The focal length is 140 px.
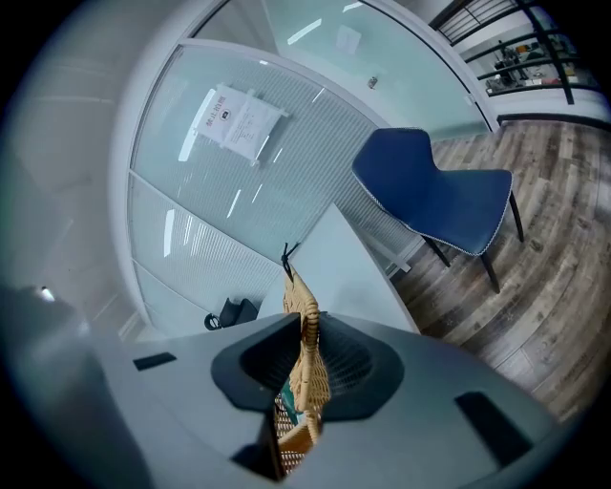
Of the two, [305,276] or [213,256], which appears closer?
[305,276]

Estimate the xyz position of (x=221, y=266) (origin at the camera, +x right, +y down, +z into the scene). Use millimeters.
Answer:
(-706, 200, 1060)

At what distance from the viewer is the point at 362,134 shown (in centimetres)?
66.4

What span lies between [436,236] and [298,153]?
778 mm

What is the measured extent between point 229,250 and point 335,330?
3.568 ft

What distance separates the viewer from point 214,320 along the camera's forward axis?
1.317 m

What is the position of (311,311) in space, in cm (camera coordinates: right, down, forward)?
(0.2, 5.1, 10.0)

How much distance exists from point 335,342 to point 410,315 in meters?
0.161

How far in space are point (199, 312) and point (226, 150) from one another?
177.8 centimetres

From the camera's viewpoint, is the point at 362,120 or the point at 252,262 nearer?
the point at 362,120

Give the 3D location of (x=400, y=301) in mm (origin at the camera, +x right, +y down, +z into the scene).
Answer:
(142, 92, 193)

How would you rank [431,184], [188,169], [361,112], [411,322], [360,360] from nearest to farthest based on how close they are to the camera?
1. [360,360]
2. [411,322]
3. [431,184]
4. [361,112]
5. [188,169]

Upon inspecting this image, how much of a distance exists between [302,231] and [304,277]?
394 millimetres

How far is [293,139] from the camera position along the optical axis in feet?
2.257

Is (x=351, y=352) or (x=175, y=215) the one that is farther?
(x=175, y=215)

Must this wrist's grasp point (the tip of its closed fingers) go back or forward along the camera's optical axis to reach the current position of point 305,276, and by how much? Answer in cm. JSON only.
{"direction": "forward", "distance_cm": 47.3}

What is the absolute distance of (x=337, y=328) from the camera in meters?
0.083

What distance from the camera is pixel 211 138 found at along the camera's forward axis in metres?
0.654

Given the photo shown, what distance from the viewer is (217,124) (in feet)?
2.022

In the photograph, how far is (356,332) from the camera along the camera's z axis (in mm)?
74

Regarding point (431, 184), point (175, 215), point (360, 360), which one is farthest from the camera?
point (175, 215)

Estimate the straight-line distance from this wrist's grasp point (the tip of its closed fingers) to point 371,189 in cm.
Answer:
60.2

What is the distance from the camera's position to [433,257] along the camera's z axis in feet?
2.586

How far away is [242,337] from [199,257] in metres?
1.310

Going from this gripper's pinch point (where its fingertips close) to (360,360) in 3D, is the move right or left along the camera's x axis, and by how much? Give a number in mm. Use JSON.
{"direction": "right", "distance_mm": 34}

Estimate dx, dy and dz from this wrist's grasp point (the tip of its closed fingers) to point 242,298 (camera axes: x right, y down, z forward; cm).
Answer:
(-59.8, 46.3, 110.1)

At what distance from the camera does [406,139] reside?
0.499m
